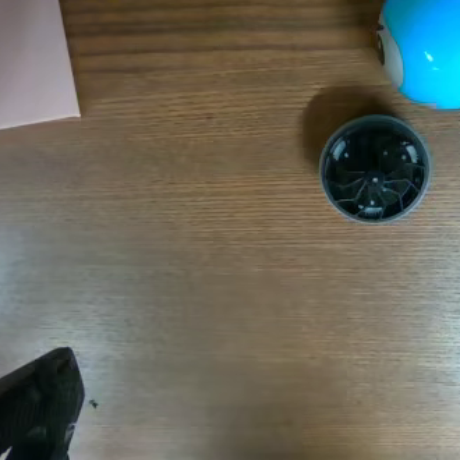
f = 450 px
Approach-axis distance from fingertips to the black disc at <375, 158>, please. Measure in inches.
approx. 5.1 in
From the wrist cam's point of view, where is the blue ball at <456, 29> relative to the gripper's aim, horizontally and vertically? Measure in inches.
right by 2.2 in, then up by 2.4 in
What is the remaining forward travel for the fingers to reach the blue ball at <456, 29>? Measure in inches.
approx. 4.0 in
Is the black disc at <375, 158> on the gripper's line, within 0.9 in? Return a boolean.
false
